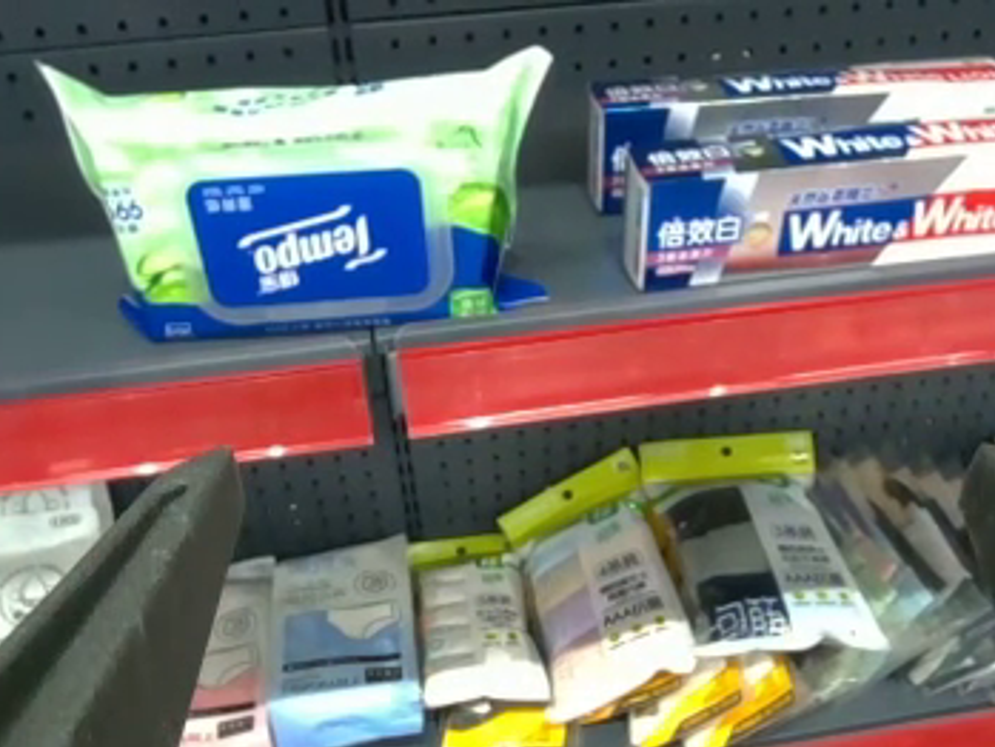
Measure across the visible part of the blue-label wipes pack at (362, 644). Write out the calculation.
Real size ≈ 11.1 cm
Edge pixels: (277, 653), (414, 640)
Size in pixels = √((414 - 277)² + (653 - 640)²) = 138 px
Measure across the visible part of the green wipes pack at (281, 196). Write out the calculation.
Real size ≈ 17.1 cm
Edge pixels: (103, 203), (513, 189)
Size in pixels = √((513 - 103)² + (203 - 189)²) = 410 px
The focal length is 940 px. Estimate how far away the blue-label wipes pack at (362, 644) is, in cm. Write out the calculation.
Distance from the camera = focal length · real size / size in pixels = 940 · 11.1 / 138 = 75.6 cm
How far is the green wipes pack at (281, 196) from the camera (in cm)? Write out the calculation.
Distance from the camera = focal length · real size / size in pixels = 940 · 17.1 / 410 = 39.2 cm
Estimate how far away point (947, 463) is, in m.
0.924
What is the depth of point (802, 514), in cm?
78.5
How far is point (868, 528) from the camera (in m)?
0.822
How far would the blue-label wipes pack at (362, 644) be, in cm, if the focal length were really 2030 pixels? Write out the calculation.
Distance from the camera = focal length · real size / size in pixels = 2030 · 11.1 / 138 = 163.3 cm
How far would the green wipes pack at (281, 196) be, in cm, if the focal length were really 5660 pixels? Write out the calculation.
Distance from the camera = focal length · real size / size in pixels = 5660 · 17.1 / 410 = 236.1 cm
